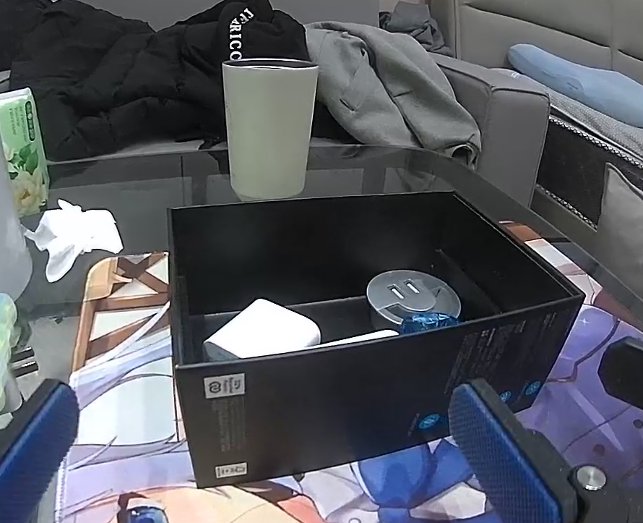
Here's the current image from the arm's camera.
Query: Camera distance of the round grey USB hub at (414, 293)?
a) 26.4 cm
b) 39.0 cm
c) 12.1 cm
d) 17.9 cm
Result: a
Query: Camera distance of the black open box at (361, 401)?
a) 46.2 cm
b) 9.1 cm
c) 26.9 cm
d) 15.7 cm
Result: d
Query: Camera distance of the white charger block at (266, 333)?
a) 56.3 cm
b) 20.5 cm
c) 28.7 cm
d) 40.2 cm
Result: b
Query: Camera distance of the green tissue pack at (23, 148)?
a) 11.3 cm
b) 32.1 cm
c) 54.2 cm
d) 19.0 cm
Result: b
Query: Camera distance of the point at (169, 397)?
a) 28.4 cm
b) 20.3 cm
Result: b
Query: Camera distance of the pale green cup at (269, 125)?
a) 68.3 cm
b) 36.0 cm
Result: b
